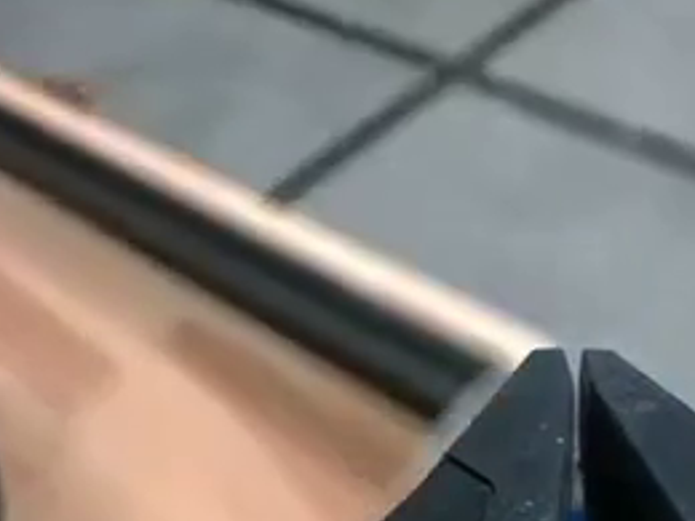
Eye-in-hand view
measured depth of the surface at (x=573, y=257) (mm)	1418
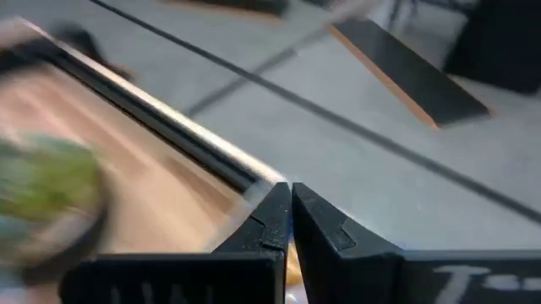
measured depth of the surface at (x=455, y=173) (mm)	1341
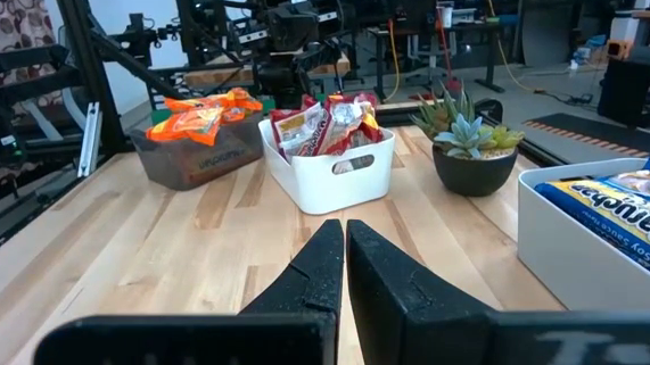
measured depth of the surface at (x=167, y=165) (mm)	543
